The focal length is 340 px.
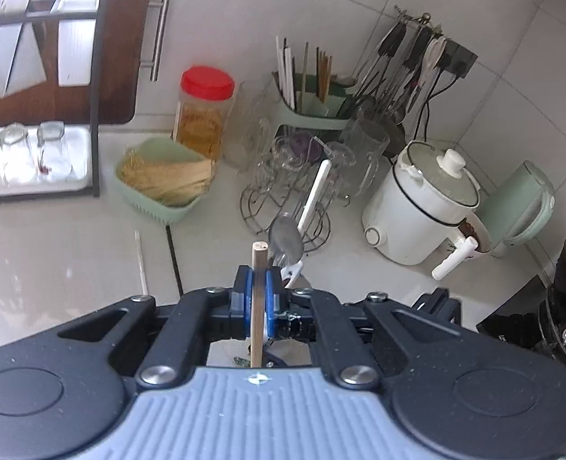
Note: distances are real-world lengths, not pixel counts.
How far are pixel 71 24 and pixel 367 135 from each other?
543 millimetres

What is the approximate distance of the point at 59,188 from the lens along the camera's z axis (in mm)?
439

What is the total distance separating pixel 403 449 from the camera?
42mm

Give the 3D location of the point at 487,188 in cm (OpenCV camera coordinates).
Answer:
(72.9, -12.7, 103.9)

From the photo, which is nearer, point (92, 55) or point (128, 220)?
point (92, 55)

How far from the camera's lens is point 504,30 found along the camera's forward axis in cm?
73.5

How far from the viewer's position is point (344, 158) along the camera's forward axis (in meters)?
0.56

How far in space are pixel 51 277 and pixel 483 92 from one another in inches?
49.36

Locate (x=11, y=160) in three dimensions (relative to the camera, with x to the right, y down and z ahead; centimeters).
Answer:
(-43.3, -10.1, 40.5)

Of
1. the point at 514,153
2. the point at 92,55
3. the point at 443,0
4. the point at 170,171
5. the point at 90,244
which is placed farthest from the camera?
the point at 514,153

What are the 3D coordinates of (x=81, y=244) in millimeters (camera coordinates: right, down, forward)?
(-284, 26, 419)

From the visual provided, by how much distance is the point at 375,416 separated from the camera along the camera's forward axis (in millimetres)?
50

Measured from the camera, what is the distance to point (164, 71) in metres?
0.53

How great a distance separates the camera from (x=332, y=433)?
4.7cm

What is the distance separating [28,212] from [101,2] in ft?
1.08

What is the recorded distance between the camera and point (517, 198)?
0.70 metres

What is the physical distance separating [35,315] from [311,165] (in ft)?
1.55

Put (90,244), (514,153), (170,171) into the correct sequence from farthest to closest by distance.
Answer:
(514,153)
(170,171)
(90,244)

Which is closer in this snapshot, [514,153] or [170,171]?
[170,171]

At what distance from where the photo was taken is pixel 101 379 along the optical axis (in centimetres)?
5.4

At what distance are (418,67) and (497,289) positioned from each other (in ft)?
1.82

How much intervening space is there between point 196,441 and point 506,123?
4.054 ft
